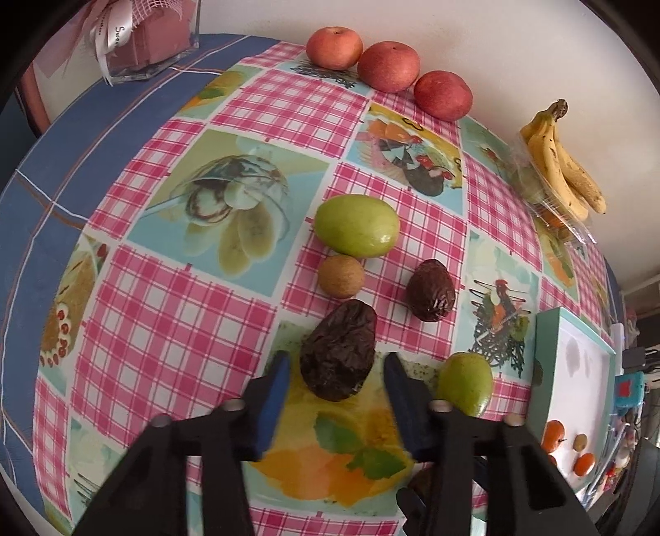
What depth would a depth sensor at the camera report for the round dark fruit at x=431, y=289 in millimetres? Digits only.
141
how far away is the spot at x=298, y=384 from the camera in this shot
Measure in millimetres. Digits only.
137
What's the as-the-crow-flies distance from the round dark fruit at x=431, y=289 to the small brown fruit at x=340, y=275 in millimetres? Digits only.
54
Find the distance between the spot at x=368, y=412 and the camera. Measure in millimetres. Digits only.
143
The small brown fruit at x=340, y=275 closer than the dark wrinkled fruit at x=338, y=354?
Nope
